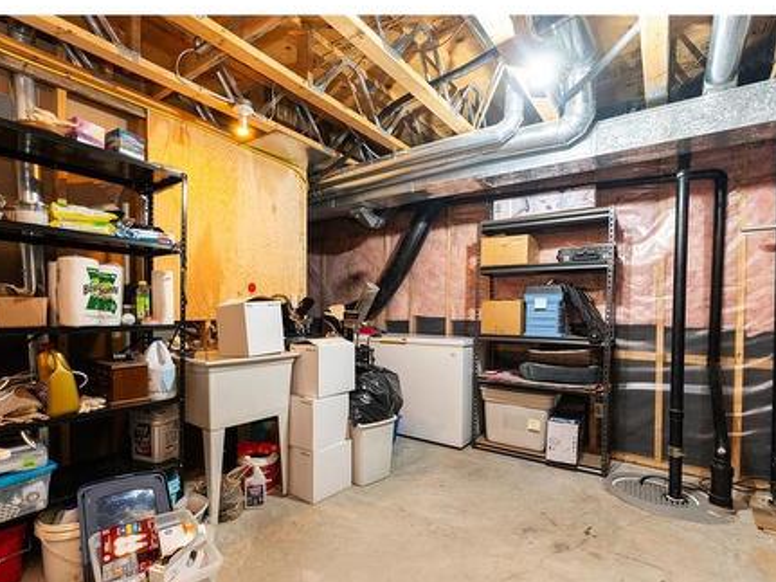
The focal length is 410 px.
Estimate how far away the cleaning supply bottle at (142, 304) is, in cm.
191.4
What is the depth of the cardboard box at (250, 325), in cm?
215.8
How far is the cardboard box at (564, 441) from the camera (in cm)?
278.7
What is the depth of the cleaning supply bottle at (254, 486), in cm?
221.1
